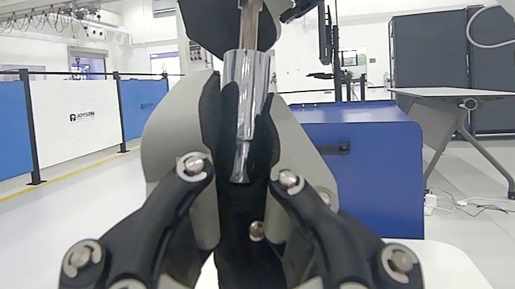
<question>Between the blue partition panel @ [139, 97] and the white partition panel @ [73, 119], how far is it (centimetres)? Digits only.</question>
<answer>134.2</answer>
